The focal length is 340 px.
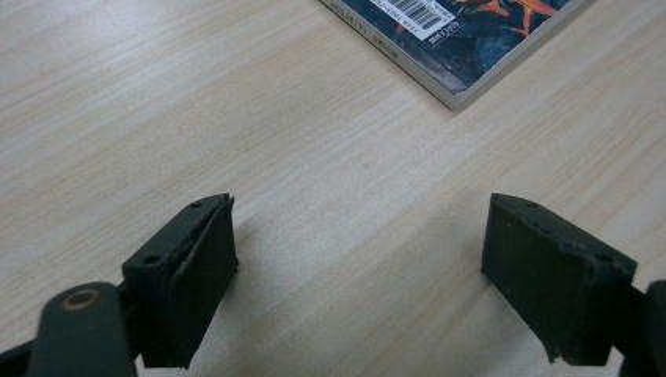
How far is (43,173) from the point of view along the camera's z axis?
4.49 inches

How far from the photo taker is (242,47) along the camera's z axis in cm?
13.6

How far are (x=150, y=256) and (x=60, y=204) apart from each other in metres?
0.075

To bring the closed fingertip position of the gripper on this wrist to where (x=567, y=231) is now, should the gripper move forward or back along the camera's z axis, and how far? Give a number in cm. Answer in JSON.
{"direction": "back", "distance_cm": 4.6}

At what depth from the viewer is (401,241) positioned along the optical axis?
108 mm

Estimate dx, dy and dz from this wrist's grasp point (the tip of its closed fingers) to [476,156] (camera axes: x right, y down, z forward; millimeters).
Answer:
(41, -19, 6)

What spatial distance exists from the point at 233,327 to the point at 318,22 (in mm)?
120

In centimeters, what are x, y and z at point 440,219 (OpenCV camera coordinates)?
(3.5, 1.0, 11.0)

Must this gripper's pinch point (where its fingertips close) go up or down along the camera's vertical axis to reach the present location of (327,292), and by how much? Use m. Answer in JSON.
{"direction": "down", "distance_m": 0.023}

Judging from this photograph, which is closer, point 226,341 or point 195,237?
point 195,237

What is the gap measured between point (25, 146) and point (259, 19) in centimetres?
9.8

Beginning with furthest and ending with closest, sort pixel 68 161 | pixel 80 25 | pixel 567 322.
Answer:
1. pixel 80 25
2. pixel 68 161
3. pixel 567 322

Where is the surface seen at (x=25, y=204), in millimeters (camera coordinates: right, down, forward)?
(-100, 5, 110)

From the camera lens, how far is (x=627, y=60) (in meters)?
0.137

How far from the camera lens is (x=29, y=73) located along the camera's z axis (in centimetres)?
12.9

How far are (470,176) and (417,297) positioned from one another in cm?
4.5

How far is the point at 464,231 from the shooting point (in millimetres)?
109

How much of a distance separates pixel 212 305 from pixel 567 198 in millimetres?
115

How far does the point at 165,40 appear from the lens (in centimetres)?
13.7

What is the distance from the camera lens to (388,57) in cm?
13.6

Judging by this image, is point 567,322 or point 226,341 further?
point 226,341

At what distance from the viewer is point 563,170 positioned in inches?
4.64

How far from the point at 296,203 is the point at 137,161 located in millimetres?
57

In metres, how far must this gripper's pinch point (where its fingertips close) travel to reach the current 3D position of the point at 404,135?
0.032

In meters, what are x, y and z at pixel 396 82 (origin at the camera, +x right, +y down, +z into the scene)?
(0.024, -0.041, 0.131)

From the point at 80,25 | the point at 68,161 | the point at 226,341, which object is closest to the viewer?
the point at 226,341

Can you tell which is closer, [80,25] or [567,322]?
[567,322]
